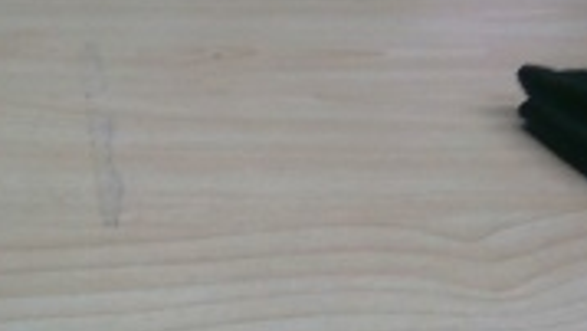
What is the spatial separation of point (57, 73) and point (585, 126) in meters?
0.230

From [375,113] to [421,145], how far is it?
32 mm

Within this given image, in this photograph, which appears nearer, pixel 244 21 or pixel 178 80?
pixel 178 80

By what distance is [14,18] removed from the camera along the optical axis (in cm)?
36.5

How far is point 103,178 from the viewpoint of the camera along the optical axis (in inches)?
9.82

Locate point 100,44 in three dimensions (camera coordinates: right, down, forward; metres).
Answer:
(-0.098, -0.061, 0.350)

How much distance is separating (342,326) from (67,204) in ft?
0.327

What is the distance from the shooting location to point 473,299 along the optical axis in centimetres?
22.5

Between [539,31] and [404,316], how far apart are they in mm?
305

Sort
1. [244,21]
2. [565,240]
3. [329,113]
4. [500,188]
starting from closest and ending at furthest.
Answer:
[565,240] < [500,188] < [329,113] < [244,21]

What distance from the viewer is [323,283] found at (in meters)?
0.219

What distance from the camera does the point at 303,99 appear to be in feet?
1.076

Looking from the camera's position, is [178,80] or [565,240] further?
[178,80]

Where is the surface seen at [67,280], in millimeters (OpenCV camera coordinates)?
(-66, 34, 203)

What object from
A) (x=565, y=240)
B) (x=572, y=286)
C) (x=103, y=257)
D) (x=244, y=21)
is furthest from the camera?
(x=244, y=21)

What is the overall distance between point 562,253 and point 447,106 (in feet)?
0.358

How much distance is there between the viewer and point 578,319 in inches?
8.84

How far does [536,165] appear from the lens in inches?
12.05

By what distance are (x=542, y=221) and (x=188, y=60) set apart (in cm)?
17.9

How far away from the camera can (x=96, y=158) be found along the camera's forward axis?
0.260 m

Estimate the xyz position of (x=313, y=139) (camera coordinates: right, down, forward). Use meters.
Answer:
(0.007, -0.011, 0.297)

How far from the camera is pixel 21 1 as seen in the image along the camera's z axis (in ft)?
1.260
